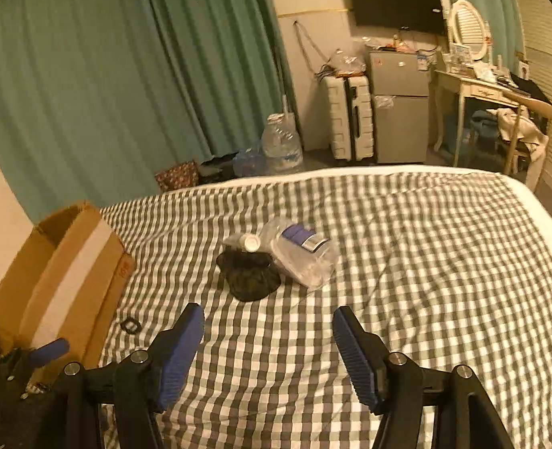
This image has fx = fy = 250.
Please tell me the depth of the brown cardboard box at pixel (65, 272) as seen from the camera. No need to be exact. around 23 cm
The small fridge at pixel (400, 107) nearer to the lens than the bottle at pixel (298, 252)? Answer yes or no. no
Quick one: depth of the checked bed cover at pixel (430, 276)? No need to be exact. around 25 cm
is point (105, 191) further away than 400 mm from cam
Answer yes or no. yes
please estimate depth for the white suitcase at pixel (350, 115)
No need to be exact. around 139 cm
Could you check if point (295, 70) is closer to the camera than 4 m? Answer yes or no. yes
